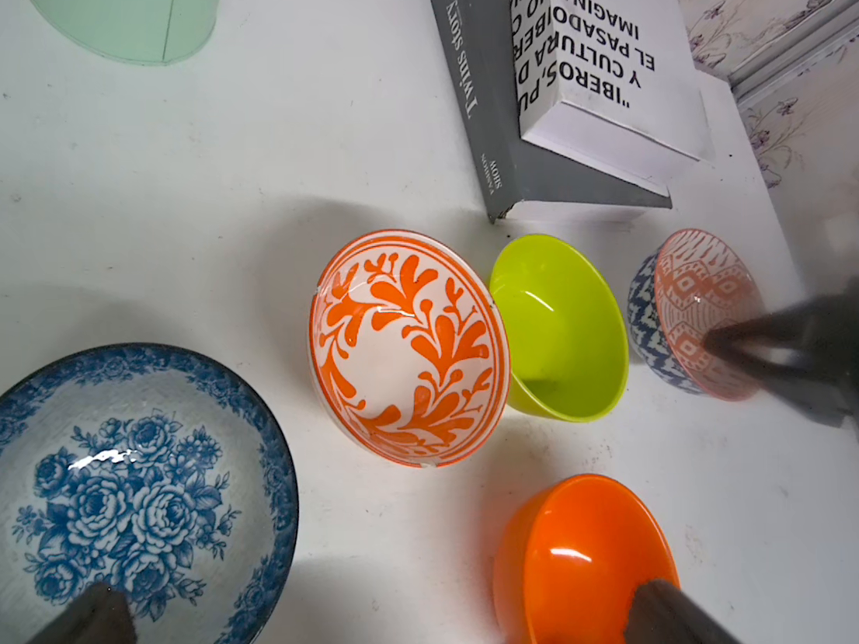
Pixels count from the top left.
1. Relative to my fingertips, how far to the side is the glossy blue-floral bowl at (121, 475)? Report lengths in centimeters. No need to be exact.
11 cm to the left or so.
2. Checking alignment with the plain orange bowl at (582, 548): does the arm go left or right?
I'd say right.
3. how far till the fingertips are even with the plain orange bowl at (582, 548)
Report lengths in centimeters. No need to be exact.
16 cm ahead.
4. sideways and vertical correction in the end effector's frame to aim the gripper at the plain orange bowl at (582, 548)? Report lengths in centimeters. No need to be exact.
Shift 12 cm to the right and 17 cm down.
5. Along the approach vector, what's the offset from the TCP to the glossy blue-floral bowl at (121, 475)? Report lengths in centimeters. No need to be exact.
Around 11 cm forward.
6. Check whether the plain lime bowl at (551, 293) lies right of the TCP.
Yes.
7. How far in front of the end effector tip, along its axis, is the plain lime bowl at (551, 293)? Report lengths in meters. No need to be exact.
That'd be 0.27 m.
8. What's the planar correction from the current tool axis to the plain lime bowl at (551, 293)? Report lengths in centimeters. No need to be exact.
To line the gripper up with the plain lime bowl at (551, 293) in its own frame, it should move 12 cm to the right and 7 cm down.
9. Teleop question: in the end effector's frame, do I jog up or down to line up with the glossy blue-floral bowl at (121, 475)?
It's down in the gripper's frame.
